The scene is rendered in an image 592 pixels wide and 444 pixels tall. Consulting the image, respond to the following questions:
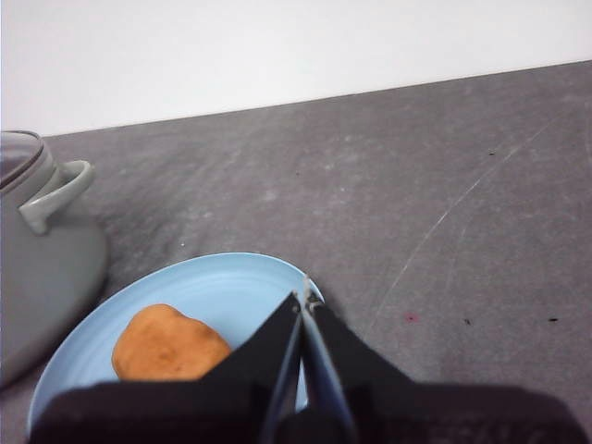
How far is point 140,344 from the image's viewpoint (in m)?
0.248

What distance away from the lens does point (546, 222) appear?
352mm

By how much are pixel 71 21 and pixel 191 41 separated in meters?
0.223

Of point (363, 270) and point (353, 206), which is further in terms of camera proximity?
point (353, 206)

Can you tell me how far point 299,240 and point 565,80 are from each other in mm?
482

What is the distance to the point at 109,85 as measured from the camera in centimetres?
81.7

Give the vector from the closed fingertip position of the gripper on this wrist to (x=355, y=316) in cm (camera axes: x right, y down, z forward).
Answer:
(3.9, 4.5, 17.4)

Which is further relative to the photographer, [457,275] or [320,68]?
[320,68]

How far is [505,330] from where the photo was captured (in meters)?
0.273

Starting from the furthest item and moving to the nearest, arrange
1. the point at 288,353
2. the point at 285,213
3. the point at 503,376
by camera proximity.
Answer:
the point at 285,213 → the point at 503,376 → the point at 288,353

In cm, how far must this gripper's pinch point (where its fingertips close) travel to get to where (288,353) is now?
4.2

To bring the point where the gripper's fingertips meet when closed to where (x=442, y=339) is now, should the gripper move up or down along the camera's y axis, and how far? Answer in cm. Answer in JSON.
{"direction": "down", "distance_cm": 5.2}

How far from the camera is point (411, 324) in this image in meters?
0.293

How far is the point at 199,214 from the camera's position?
1.592 ft

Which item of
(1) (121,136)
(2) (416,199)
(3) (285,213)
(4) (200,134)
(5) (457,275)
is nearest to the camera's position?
(5) (457,275)

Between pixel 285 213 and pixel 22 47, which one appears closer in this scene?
pixel 285 213

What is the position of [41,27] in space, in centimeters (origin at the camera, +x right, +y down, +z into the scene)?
(-48.4, -35.7, 76.9)

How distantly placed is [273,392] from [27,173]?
309 mm

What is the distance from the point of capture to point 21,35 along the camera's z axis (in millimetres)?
783

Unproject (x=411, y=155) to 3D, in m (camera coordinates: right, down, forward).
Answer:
(0.129, -0.078, 0.501)

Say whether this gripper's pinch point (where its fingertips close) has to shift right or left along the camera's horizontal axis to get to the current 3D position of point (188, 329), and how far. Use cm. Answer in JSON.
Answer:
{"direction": "left", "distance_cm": 6.9}

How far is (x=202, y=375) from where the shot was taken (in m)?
0.230

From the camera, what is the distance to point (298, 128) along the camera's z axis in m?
0.654

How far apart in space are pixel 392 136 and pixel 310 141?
116 millimetres

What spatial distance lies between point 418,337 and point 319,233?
153mm

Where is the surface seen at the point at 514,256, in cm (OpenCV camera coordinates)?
(16.4, 2.8, 32.6)

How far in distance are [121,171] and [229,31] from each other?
0.303 metres
